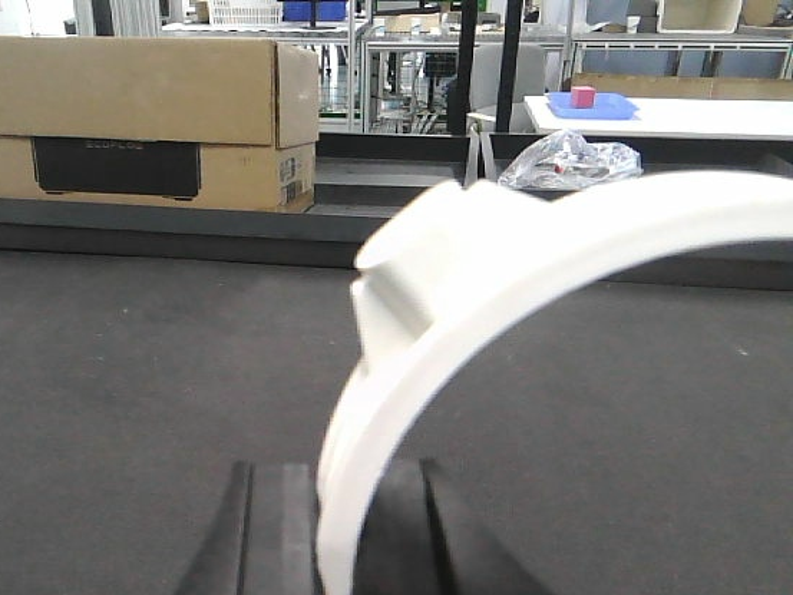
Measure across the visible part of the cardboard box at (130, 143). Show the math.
Physical size ~ 21.2 cm
Edges: (129, 202), (132, 39)
Apparent size = sqrt((132 - 129)**2 + (202 - 39)**2) = 163 px
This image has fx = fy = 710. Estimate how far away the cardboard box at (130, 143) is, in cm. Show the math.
Distance from the camera = focal length * physical size / apparent size = 710 * 21.2 / 163 = 92.3 cm
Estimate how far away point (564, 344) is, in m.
0.767
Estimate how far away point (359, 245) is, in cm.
94.1
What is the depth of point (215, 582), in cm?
8.2
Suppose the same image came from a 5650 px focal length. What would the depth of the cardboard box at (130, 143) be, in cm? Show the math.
Distance from the camera = focal length * physical size / apparent size = 5650 * 21.2 / 163 = 734.8 cm
